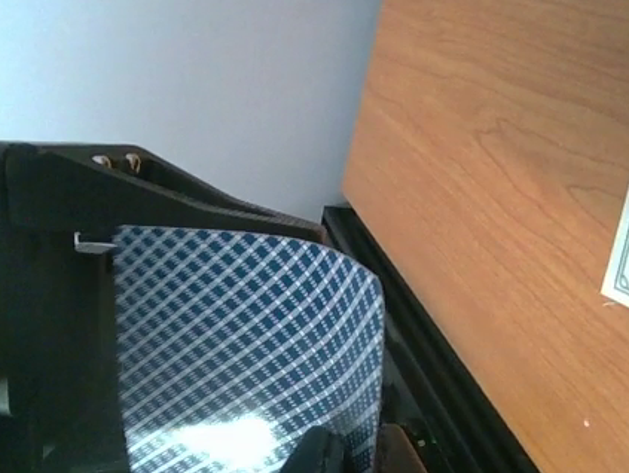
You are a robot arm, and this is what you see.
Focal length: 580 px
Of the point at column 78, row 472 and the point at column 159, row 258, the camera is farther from the point at column 78, row 472.
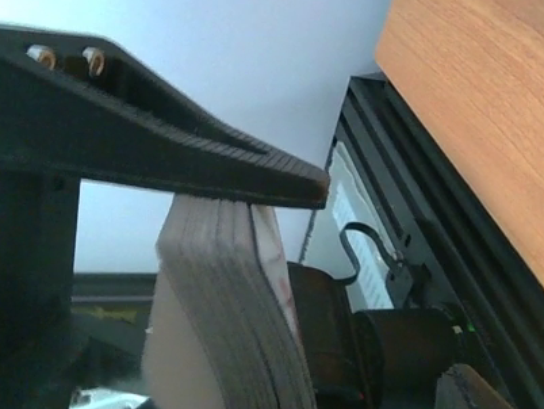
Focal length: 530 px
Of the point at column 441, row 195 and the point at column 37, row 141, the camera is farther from the point at column 441, row 195.
